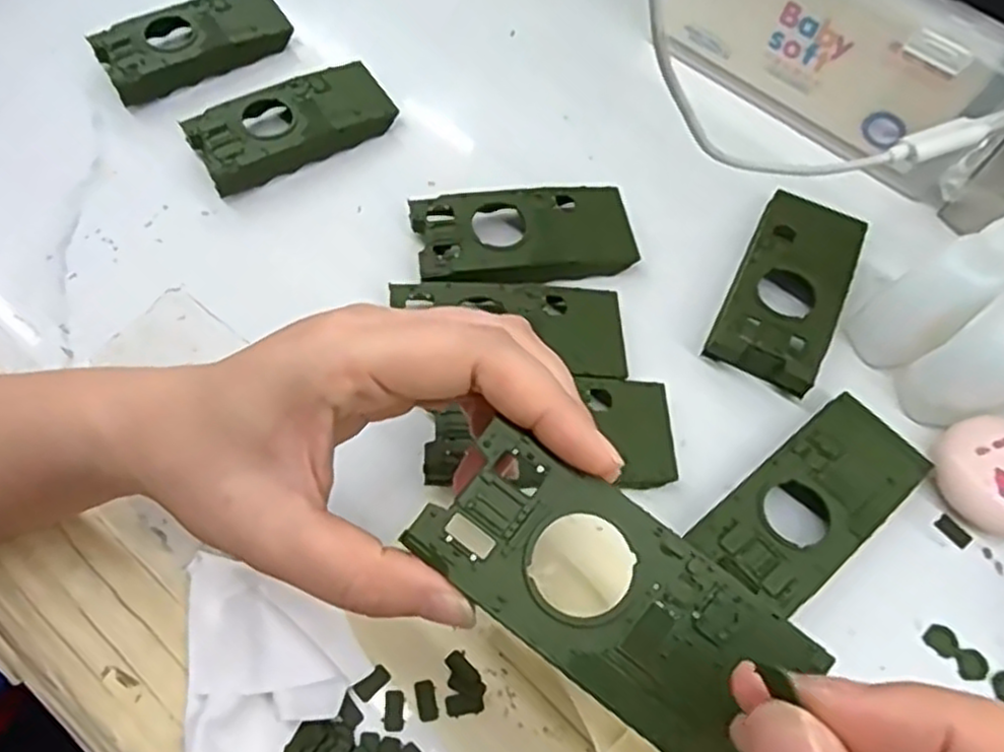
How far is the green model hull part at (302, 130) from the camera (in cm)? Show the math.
Endpoints: (201, 161), (381, 87)
True span ≈ 10.2 cm
Apparent span = √((381 - 201)² + (161 - 87)²) = 195 px
Focal length ≈ 740 px
Depth = focal length · true span / apparent span = 740 · 10.2 / 195 = 38.7 cm
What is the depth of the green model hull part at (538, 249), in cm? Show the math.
Endpoints: (421, 243), (631, 229)
True span ≈ 10.1 cm
Apparent span = √((631 - 421)² + (243 - 229)²) = 210 px
Depth = focal length · true span / apparent span = 740 · 10.1 / 210 = 35.6 cm
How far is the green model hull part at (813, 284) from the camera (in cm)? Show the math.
Endpoints: (827, 207), (752, 376)
True span ≈ 8.5 cm
Apparent span = √((827 - 752)² + (376 - 207)²) = 185 px
Depth = focal length · true span / apparent span = 740 · 8.5 / 185 = 34.0 cm
